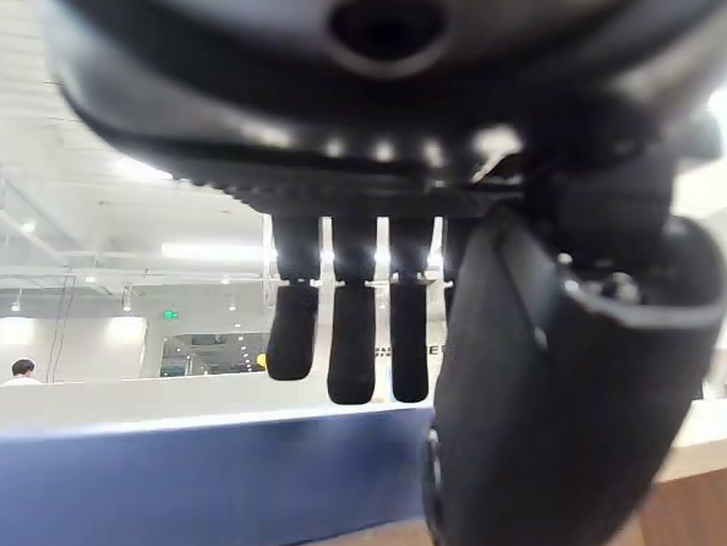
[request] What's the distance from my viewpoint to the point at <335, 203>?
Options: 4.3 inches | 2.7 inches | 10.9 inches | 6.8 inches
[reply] 2.7 inches
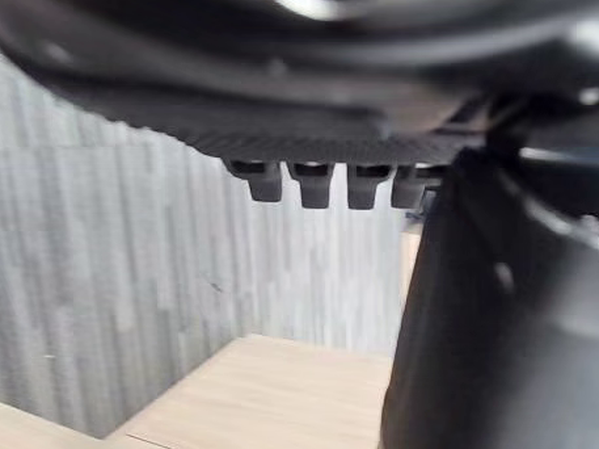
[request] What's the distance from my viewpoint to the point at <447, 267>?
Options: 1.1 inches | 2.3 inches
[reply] 2.3 inches
